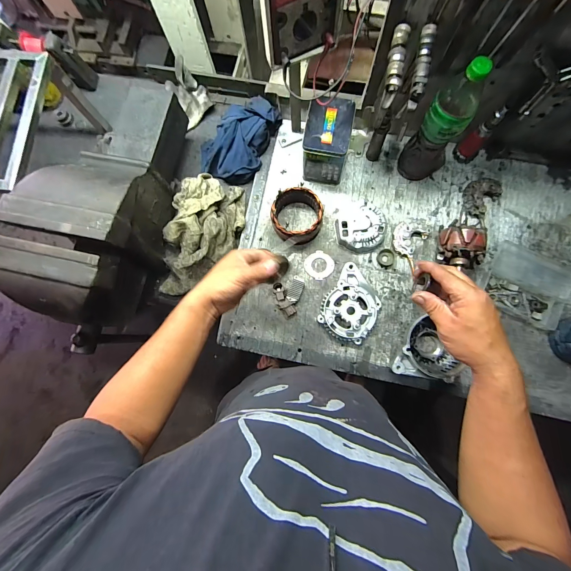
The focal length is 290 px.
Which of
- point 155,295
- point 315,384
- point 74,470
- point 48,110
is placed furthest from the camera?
point 48,110

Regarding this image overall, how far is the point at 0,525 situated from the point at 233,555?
16.5cm

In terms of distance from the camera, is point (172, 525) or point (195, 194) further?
point (195, 194)

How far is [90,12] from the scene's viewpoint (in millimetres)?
1926

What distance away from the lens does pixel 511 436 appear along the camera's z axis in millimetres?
349

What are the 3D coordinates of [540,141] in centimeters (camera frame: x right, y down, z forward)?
(57.8, -32.6, 66.2)

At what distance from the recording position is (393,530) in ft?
0.74

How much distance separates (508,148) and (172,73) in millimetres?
870

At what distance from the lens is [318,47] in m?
0.49

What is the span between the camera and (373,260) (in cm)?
67.7

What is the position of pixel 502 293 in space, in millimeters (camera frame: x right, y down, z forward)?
(479, 18, 647)

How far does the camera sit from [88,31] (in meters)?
1.04

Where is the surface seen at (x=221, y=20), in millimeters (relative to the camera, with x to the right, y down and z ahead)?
(-230, -950, 1048)

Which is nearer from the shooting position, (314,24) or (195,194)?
(314,24)

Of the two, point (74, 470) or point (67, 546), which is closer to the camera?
point (67, 546)

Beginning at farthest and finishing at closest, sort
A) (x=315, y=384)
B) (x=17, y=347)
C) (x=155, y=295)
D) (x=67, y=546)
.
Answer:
(x=17, y=347) > (x=155, y=295) > (x=315, y=384) > (x=67, y=546)

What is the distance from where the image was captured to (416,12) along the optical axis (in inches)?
17.78

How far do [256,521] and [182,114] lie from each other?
804 millimetres

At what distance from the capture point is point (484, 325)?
14.28 inches

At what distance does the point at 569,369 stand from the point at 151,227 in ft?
3.11

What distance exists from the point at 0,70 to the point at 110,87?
0.994 feet

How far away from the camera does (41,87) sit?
0.60m

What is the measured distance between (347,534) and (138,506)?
15.5cm
